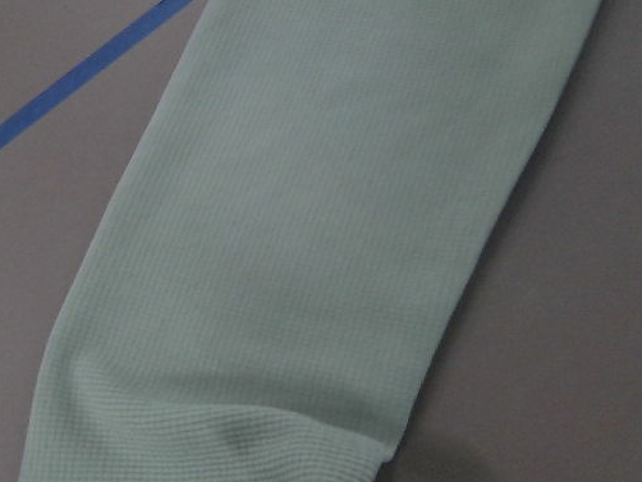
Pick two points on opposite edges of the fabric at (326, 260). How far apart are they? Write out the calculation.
Physical size ≈ 14.3 cm
Opposite edges: (126, 168), (448, 317)
Apparent size = √((448 - 126)² + (317 - 168)²) = 355 px
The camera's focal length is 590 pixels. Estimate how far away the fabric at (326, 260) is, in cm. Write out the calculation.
Depth = focal length × physical size / apparent size = 590 × 14.3 / 355 = 23.8 cm
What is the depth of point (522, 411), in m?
0.20
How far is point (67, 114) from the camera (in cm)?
26.6
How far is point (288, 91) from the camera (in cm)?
25.7
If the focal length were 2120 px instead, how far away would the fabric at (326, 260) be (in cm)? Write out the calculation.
Depth = focal length × physical size / apparent size = 2120 × 14.3 / 355 = 85.4 cm
